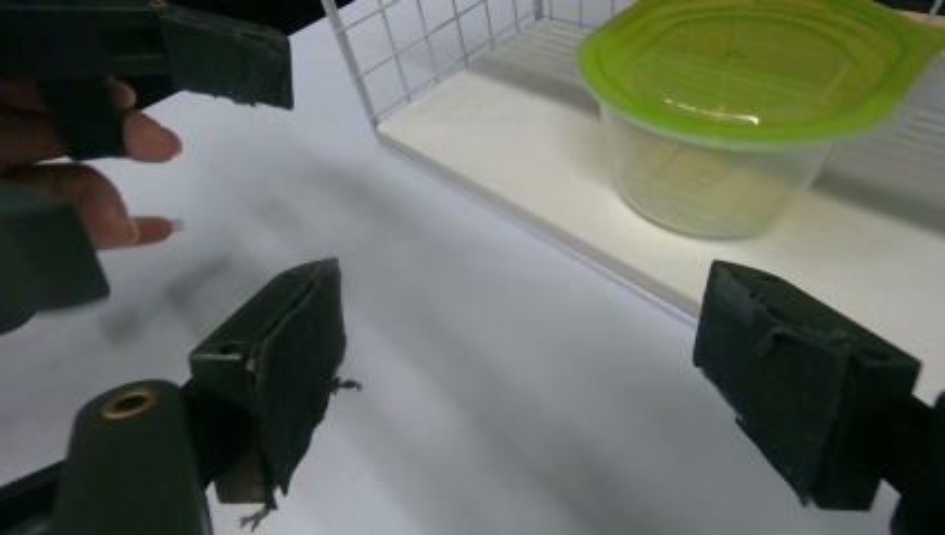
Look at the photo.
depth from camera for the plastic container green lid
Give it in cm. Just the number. 17.7
